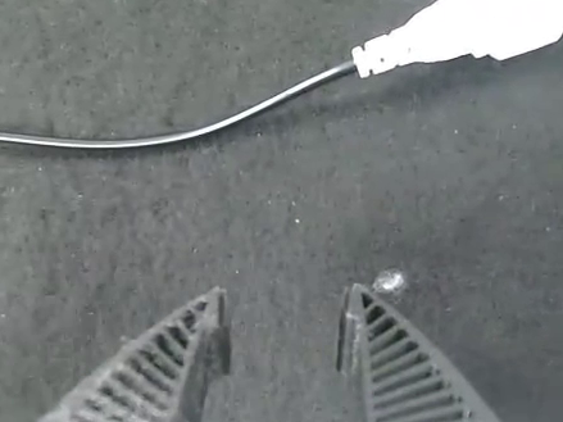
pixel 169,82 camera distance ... 7.4 in
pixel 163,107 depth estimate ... 7.3 in
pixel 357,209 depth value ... 6.6 in
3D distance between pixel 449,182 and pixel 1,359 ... 5.6 in
